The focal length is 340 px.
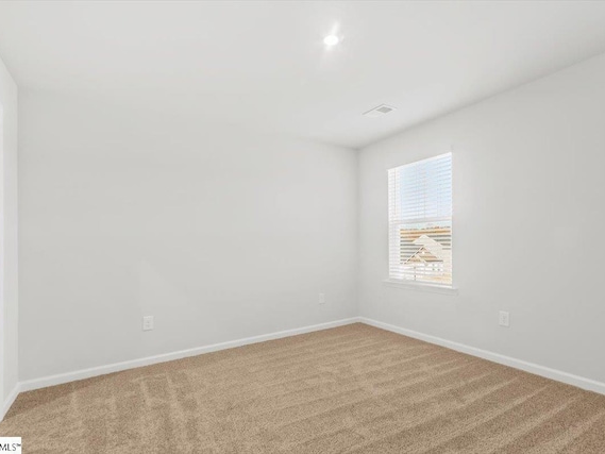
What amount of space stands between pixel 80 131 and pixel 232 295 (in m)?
2.07

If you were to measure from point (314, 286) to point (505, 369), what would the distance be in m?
2.18

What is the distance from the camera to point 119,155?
3.12 metres

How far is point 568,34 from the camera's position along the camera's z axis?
2.14 m

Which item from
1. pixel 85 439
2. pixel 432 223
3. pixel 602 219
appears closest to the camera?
pixel 85 439

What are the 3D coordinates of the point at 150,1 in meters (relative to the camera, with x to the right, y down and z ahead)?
(-0.81, -1.20, 1.83)

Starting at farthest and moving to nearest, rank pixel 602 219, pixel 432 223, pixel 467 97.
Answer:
pixel 432 223 > pixel 467 97 > pixel 602 219

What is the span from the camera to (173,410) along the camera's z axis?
2266mm

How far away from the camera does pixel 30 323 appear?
2.74 metres

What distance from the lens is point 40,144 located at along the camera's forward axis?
2.81 metres

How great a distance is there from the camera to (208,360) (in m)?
3.23

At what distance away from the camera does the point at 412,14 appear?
6.35ft

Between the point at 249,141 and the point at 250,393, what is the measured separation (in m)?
2.57

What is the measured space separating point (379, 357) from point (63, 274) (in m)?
2.85

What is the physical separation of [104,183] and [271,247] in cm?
179

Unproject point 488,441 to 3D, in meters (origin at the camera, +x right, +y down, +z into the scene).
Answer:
(1.01, 1.17, 1.82)

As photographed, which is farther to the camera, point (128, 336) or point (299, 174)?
point (299, 174)

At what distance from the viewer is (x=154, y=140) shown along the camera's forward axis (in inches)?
129

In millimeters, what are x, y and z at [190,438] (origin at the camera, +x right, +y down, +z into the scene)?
(-630, 1198, 1937)

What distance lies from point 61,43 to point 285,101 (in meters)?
1.66

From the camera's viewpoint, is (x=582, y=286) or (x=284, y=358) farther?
(x=284, y=358)

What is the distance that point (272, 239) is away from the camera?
3987mm
